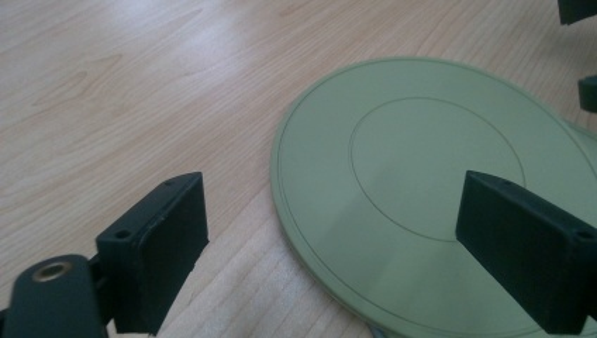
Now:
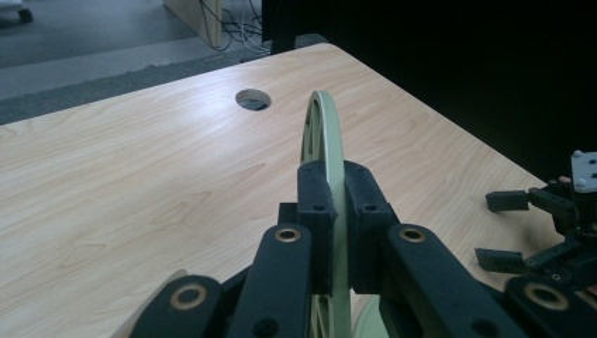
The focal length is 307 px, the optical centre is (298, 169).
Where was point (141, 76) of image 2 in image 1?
hidden
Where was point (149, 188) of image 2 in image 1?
[32, 63]
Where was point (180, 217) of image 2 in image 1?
[78, 90]
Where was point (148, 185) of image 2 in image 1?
[31, 60]
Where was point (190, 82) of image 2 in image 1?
out of view
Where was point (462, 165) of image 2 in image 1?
out of view
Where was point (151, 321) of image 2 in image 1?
on the gripper
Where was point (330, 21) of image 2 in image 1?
out of view
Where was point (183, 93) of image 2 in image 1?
out of view
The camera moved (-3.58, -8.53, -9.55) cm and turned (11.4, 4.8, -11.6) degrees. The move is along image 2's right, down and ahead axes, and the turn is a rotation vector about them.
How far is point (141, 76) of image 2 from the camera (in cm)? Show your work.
Same point in image 1: hidden, so can't triangulate
Estimated depth ≈ 133.3 cm
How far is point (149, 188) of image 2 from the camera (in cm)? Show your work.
Same point in image 1: (32, 63)
Lens distortion: small
With the camera's turn undone = (32, 63) rotated by (-11.4, -4.8, 11.6) degrees = (25, 69)
Parallax in x = 25 − 149 = -124 px
Pixels from centre = 25 − 298 = -273 px
Depth = (focal length × move right − pixels from centre × move ahead) ÷ parallax = (307 × (-3.58) − (-273) × (-9.55)) ÷ (-124) = (-1099.06 − 2607.15) ÷ (-124) = -3706.21 ÷ (-124) = 29.9 cm
